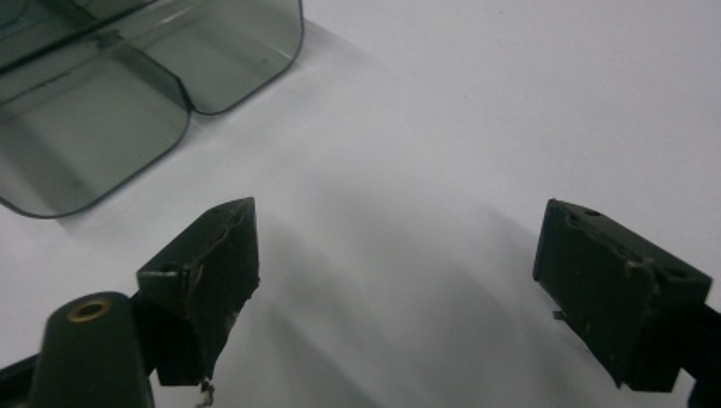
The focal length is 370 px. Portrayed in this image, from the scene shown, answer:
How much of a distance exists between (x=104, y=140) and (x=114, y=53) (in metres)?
0.054

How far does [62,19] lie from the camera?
0.178m

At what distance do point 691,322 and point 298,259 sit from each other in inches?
3.77

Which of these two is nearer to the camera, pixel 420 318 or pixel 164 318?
pixel 164 318

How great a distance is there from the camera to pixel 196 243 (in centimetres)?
7.1

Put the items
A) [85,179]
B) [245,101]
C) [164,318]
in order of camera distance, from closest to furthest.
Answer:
[164,318] → [85,179] → [245,101]

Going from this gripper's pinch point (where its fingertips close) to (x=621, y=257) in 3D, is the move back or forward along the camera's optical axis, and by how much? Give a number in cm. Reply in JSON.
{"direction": "back", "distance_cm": 4.4}

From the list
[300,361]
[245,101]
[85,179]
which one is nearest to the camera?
[300,361]

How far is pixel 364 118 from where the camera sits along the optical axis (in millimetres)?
154

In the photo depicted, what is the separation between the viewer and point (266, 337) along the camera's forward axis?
0.107m

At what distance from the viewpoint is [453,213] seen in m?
0.132

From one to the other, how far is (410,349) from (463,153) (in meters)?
0.078

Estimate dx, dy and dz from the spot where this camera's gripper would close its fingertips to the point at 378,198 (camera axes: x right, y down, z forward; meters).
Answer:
(-0.002, -0.009, 0.022)

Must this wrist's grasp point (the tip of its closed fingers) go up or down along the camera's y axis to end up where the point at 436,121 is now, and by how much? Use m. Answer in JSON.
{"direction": "up", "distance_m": 0.041}

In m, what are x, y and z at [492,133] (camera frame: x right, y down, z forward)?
(0.055, -0.029, 0.153)

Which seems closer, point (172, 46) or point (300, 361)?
point (300, 361)

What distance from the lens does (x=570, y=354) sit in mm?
108

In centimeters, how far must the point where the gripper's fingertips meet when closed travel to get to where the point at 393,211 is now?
1.9

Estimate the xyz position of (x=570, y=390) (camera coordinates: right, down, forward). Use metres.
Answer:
(0.059, 0.052, 0.103)

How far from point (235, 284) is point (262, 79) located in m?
0.111

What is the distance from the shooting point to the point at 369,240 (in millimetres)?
125

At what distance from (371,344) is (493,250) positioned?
0.052 meters

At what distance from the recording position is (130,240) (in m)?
0.121

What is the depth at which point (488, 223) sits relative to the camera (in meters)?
0.130

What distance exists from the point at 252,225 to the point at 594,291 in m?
0.077

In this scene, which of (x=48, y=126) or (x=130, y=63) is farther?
(x=130, y=63)

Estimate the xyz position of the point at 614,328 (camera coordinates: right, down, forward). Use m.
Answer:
(0.049, 0.024, 0.070)
